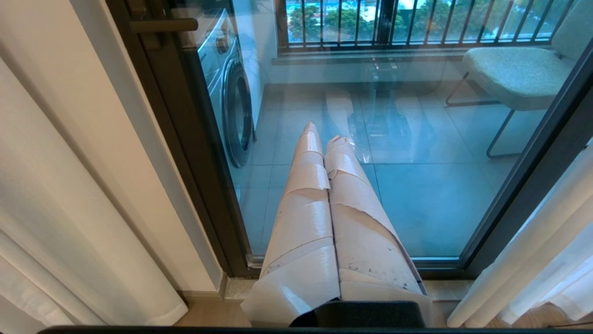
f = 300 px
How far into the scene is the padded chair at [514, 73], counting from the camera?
64.8 cm, roughly.

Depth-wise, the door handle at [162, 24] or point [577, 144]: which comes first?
The door handle at [162, 24] is closest.

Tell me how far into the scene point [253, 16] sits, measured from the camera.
59.2 cm, roughly.

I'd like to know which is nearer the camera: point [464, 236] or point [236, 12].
point [236, 12]

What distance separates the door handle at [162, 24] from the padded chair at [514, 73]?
I get 72.0 cm.

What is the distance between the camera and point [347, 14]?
Approximately 58.1 cm.

